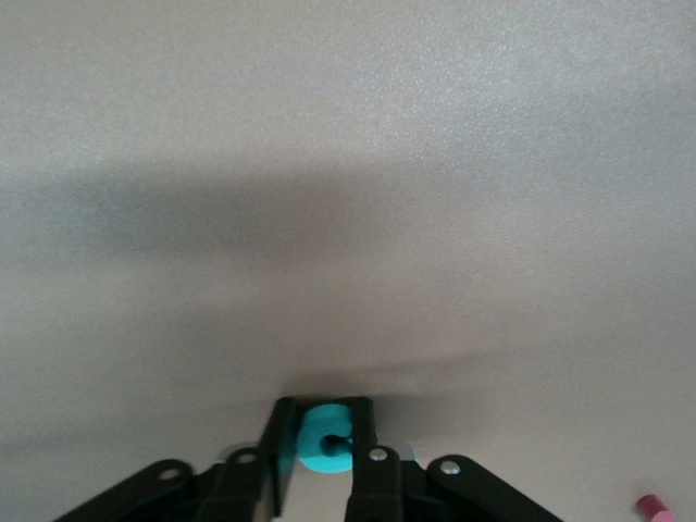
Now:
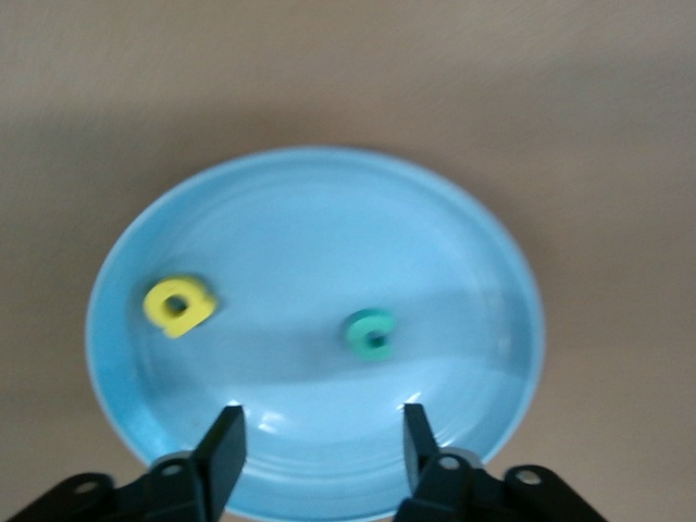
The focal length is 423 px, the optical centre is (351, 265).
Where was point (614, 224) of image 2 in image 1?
out of view
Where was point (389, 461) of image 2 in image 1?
out of view
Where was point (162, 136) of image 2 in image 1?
out of view
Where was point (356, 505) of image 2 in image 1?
out of view
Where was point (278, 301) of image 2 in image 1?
out of view
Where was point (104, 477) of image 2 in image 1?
on the gripper
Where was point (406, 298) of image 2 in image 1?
out of view
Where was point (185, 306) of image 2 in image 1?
out of view
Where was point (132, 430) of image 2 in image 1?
out of view
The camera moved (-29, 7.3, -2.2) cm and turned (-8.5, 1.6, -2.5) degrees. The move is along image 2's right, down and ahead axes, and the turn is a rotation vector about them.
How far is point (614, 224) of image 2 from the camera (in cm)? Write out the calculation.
Match in image 1: out of view, so can't triangulate
Depth by eye ≈ 18.9 cm
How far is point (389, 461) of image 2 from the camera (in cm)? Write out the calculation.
Match in image 1: out of view, so can't triangulate
Depth by eye ≈ 22.8 cm
